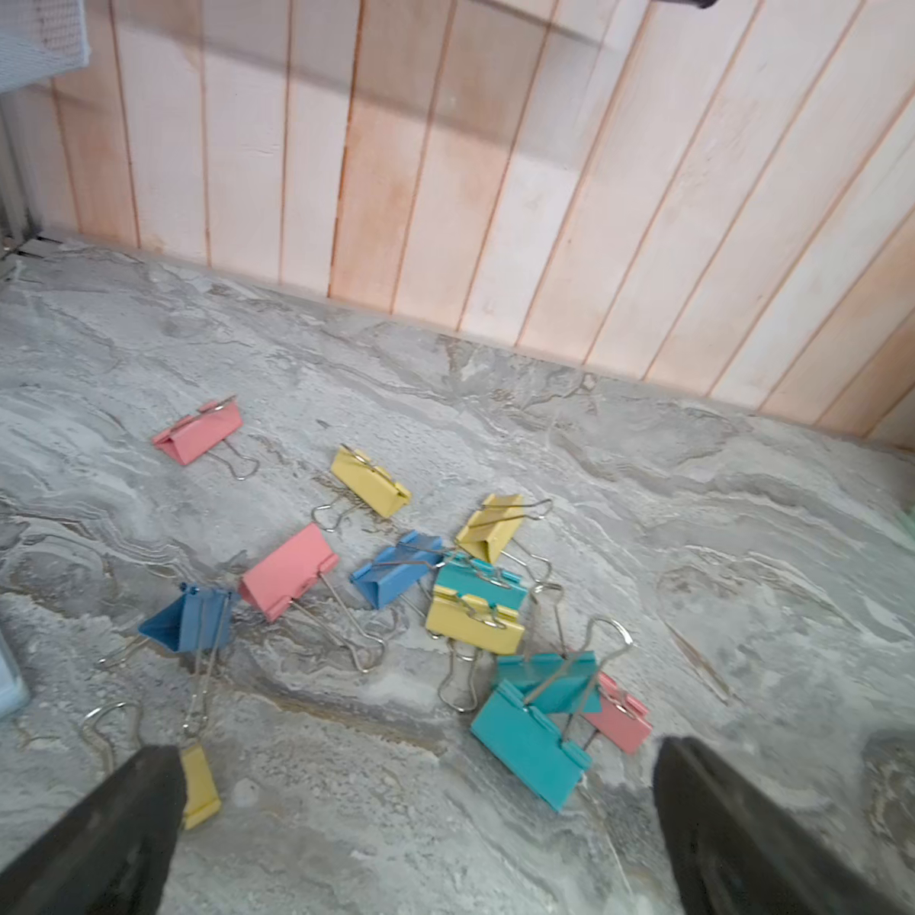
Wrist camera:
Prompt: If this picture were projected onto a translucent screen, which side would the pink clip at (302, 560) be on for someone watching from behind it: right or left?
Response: right

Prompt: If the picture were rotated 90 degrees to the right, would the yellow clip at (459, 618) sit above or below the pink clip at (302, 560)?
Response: below

